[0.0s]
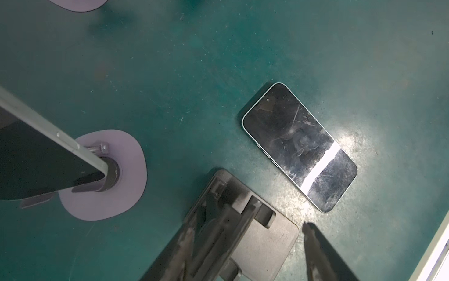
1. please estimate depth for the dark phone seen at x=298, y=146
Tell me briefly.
236 millimetres.
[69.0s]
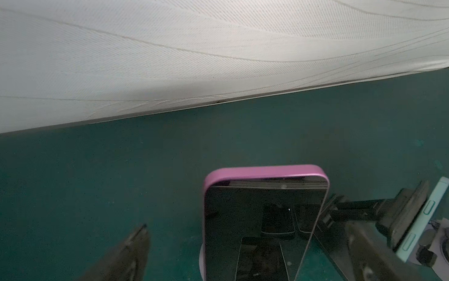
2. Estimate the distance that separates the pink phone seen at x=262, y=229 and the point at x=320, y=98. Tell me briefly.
Close to 298 millimetres.
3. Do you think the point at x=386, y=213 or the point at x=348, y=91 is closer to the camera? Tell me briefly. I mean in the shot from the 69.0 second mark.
The point at x=386, y=213, by the look of it.
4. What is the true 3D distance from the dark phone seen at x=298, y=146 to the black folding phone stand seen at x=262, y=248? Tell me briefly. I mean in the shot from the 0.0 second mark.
About 113 millimetres.
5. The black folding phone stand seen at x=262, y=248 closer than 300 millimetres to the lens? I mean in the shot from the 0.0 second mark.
Yes.
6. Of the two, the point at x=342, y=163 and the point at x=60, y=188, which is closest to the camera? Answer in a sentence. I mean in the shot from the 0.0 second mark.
That would be the point at x=60, y=188.
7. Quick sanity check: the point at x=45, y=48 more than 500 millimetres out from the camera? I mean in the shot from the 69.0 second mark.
No.
